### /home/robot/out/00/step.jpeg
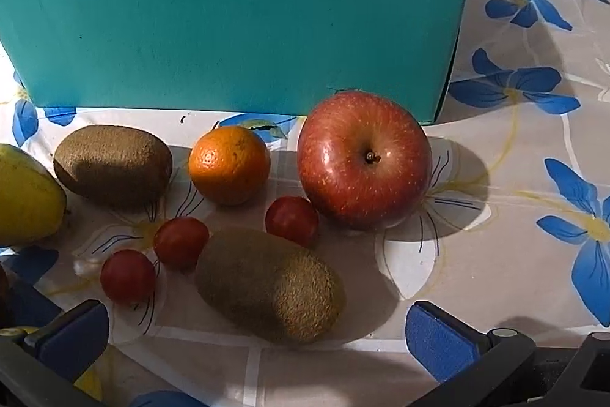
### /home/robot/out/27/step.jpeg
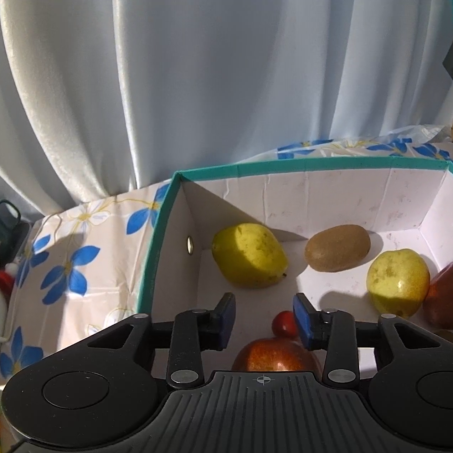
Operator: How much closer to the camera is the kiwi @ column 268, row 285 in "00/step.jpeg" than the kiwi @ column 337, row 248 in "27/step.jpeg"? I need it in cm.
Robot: 6.7
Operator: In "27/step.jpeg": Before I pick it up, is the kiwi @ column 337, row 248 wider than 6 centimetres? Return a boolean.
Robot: False
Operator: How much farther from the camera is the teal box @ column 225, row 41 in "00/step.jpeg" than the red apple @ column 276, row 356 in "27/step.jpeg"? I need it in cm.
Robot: 7.6
